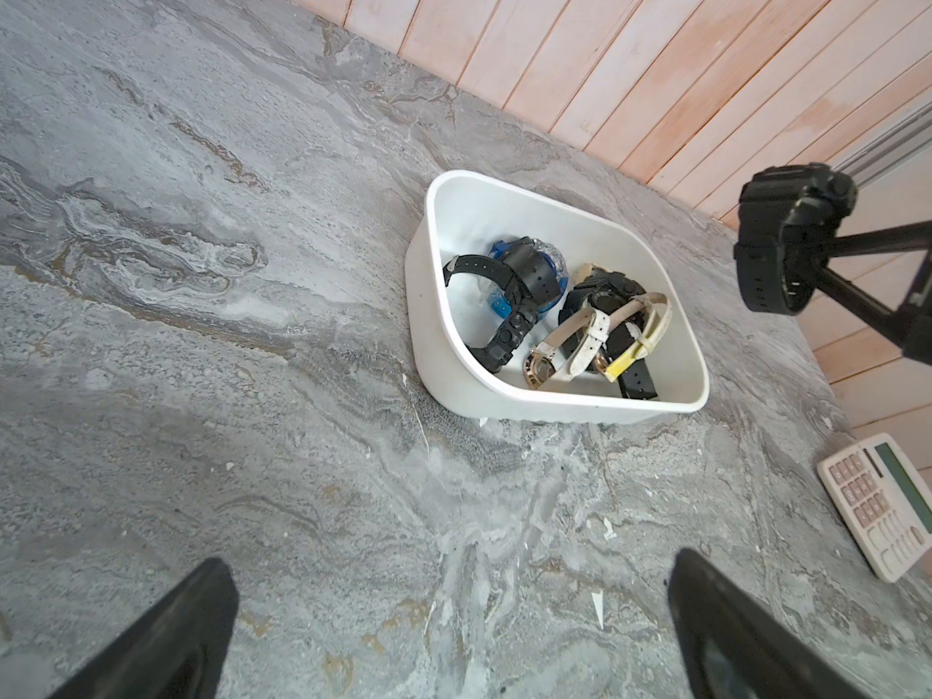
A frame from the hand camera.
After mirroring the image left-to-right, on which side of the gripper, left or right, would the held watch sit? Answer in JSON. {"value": "left"}
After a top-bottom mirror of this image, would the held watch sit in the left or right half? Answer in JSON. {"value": "right"}
